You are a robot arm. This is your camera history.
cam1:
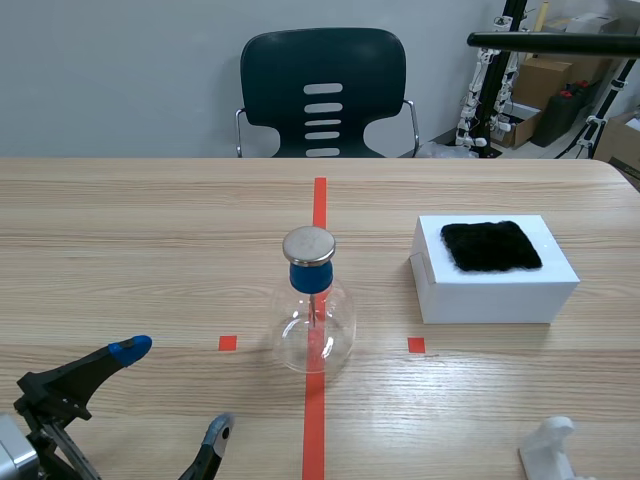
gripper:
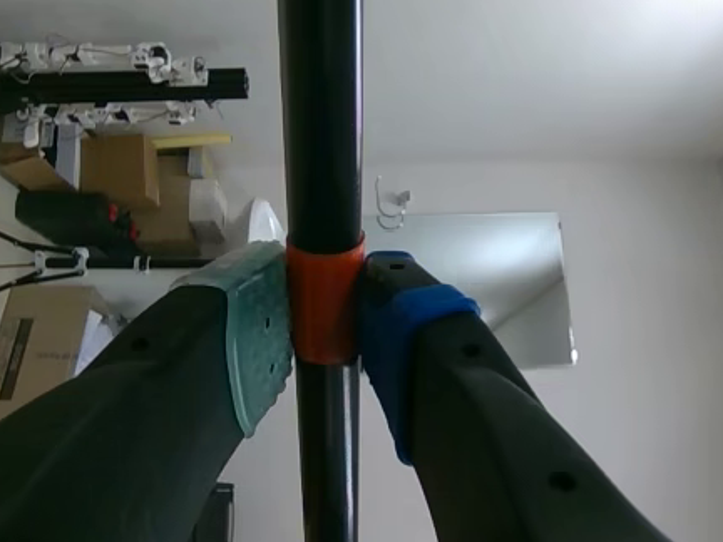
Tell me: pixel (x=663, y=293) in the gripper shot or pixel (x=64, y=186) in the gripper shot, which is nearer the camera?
Pixel (x=64, y=186) in the gripper shot.
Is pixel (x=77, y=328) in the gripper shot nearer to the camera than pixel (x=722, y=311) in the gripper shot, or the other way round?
Pixel (x=77, y=328) in the gripper shot.
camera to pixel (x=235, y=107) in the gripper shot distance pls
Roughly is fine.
7 ft.
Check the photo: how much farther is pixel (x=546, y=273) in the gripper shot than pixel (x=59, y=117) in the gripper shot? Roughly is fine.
2 ft.
